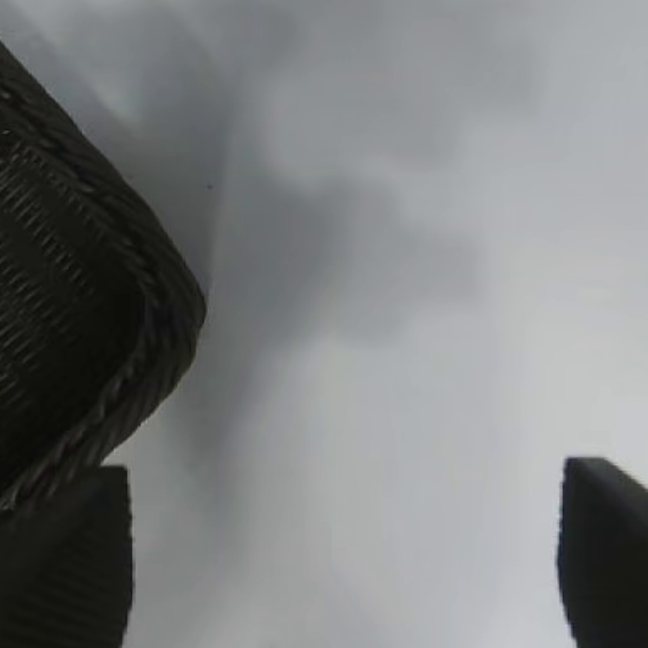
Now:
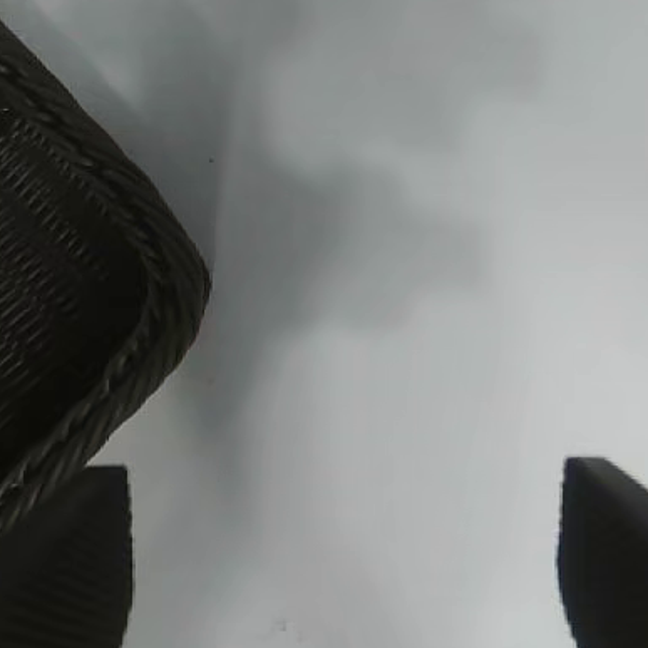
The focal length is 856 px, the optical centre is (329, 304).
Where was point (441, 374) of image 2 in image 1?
[436, 392]
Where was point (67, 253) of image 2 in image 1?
[62, 272]
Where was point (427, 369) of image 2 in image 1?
[423, 387]
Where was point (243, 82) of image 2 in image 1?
[239, 102]
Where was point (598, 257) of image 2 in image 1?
[594, 273]
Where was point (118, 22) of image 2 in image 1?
[116, 44]
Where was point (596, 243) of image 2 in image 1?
[593, 259]
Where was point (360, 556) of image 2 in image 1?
[354, 579]
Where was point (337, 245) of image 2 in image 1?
[332, 262]
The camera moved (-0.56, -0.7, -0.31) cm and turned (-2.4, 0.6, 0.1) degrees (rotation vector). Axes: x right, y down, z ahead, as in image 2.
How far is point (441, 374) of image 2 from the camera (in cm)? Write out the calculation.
Same point in image 1: (436, 392)
Lens distortion: small
With the camera's turn undone = (436, 392) rotated by (2.4, -0.6, -0.1) degrees = (427, 356)
Disparity in y = 356 - 374 = -18 px
Pixels from centre = 356 - 304 = 52 px
Depth = (focal length * move down - pixels from centre * move ahead) / disparity = (856 * (-0.7) - 52 * (-0.31)) / (-18) = (-599.2 - (-16.12)) / (-18) = -583.08 / (-18) = 32.4 cm
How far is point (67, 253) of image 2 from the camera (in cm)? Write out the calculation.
Same point in image 1: (62, 272)
Lens distortion: small
With the camera's turn undone = (62, 272) rotated by (2.4, -0.6, -0.1) degrees = (51, 236)
Disparity in y = 236 - 253 = -17 px
Pixels from centre = 236 - 304 = -68 px
Depth = (focal length * move down - pixels from centre * move ahead) / disparity = (856 * (-0.7) - (-68) * (-0.31)) / (-17) = (-599.2 - 21.08) / (-17) = -620.28 / (-17) = 36.5 cm
